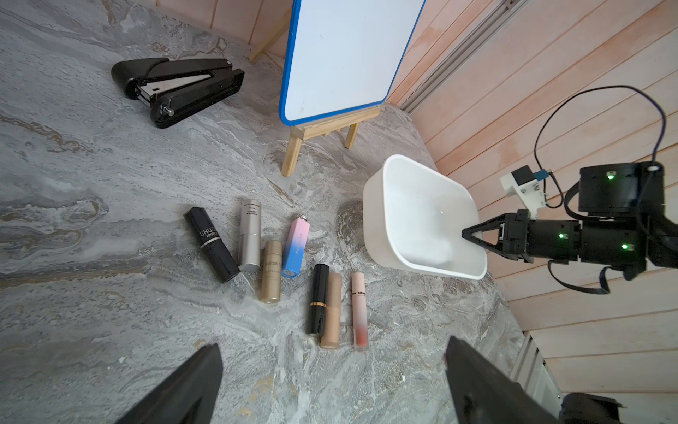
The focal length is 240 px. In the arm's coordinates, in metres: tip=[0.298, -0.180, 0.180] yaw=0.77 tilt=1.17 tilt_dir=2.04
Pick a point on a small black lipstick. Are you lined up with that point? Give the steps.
Small black lipstick: pixel (213, 246)
Spot straight below the gripper: (224, 374)
Gap right in the image: about -0.040 m
Gap up in the image: about 0.097 m
Image right, in the arm's axes = (cos(yaw), sin(yaw)) = (cos(0.77), sin(0.77)) = (0.718, 0.696)
Image up, in the arm's axes = (-sin(yaw), cos(yaw)) = (-0.696, 0.718)
Move = gap right * image right + gap up * image up = -0.040 * (0.718, 0.696) + 0.097 * (-0.696, 0.718) = (-0.096, 0.042) m
Target = tip + move = (0.298, -0.180) + (-0.096, 0.042) = (0.202, -0.138) m
Length of the move = sqrt((-0.096)^2 + 0.042^2) = 0.105 m
Lined up (within 0.02 m)? 0.105 >= 0.02, so no
